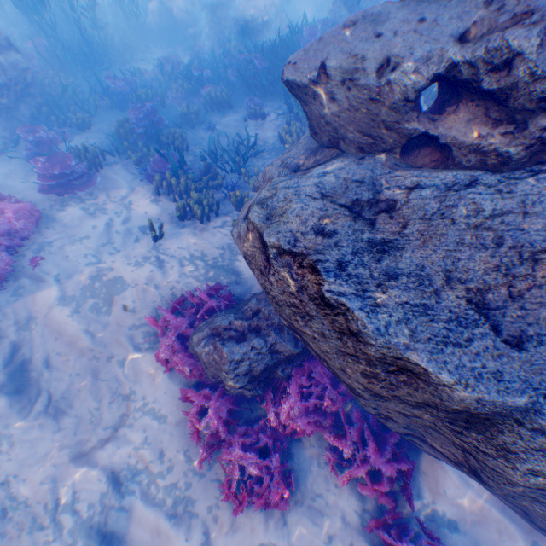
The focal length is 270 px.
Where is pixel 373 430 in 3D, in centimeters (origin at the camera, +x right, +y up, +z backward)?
(184, -289, -501)

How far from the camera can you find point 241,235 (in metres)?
4.50

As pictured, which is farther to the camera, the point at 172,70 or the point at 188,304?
the point at 172,70

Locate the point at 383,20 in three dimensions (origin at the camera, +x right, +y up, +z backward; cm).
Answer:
(149, 341, -369)

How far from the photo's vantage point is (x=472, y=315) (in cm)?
284

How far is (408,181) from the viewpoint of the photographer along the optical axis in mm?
3652

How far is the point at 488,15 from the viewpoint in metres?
3.00

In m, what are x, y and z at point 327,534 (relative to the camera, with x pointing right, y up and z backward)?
(0.88, -4.24, -4.43)

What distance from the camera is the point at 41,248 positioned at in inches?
279

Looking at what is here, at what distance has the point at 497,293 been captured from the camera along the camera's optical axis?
287cm

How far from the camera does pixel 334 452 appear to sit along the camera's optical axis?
15.6 feet

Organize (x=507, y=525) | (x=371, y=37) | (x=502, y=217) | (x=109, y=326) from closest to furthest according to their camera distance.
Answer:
(x=502, y=217) < (x=371, y=37) < (x=507, y=525) < (x=109, y=326)

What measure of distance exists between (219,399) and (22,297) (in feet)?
17.3

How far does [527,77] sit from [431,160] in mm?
1323

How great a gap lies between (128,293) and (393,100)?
6.50 meters

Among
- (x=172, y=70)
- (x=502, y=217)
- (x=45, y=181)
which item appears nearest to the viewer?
(x=502, y=217)

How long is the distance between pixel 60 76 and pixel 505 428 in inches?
672

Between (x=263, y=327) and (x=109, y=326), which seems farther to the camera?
(x=109, y=326)

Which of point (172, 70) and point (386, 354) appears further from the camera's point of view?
point (172, 70)

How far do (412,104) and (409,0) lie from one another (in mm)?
1417

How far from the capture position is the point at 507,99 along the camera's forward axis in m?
3.01

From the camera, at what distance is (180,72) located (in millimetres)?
13672

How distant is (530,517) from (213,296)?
259 inches
